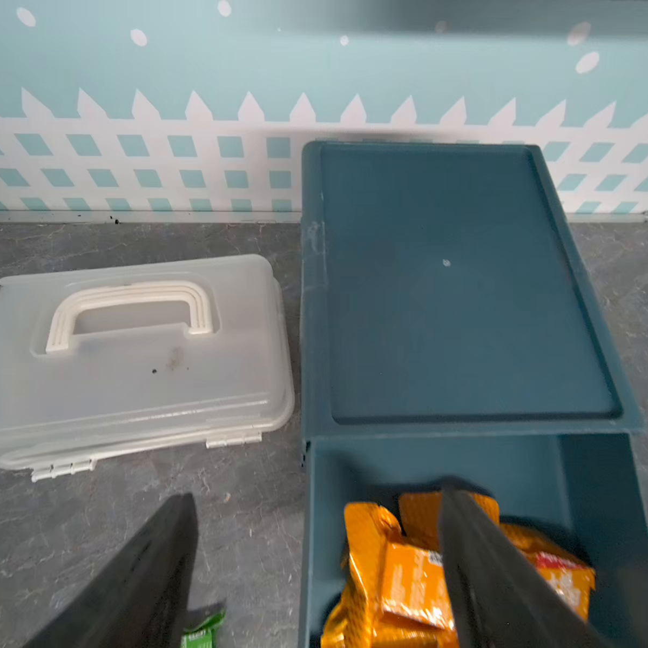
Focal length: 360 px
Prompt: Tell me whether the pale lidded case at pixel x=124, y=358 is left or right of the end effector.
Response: left

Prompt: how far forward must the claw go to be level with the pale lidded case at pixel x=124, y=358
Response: 7.3 in

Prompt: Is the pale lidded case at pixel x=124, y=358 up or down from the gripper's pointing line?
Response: down

